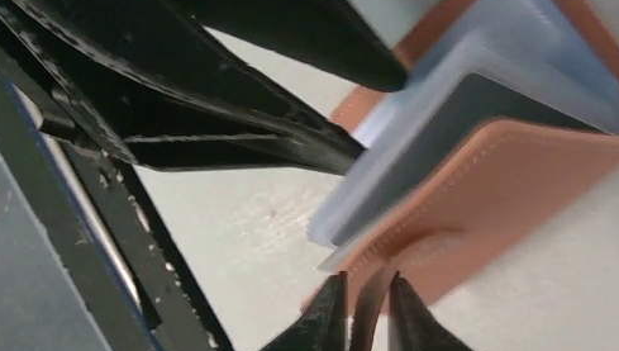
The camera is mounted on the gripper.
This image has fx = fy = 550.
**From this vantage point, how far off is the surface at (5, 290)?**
About 20.1in from the camera.

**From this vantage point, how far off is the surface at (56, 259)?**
About 16.8in from the camera.

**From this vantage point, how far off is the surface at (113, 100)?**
About 6.2in from the camera.

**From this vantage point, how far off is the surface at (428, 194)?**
About 5.3in from the camera.

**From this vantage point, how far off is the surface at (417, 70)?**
About 7.9in from the camera.

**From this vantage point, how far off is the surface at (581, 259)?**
About 7.2in from the camera.

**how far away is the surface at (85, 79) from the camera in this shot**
It's 5.7in away.

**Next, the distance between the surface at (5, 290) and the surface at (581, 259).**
Around 19.6in.

